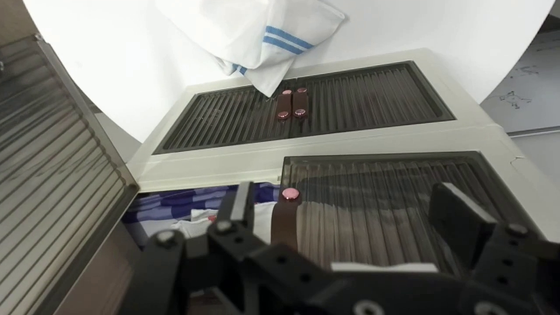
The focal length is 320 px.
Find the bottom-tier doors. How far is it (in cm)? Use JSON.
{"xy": [372, 96], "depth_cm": 46.5}
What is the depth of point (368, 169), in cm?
34.4
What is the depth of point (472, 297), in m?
0.076
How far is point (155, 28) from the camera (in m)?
0.602
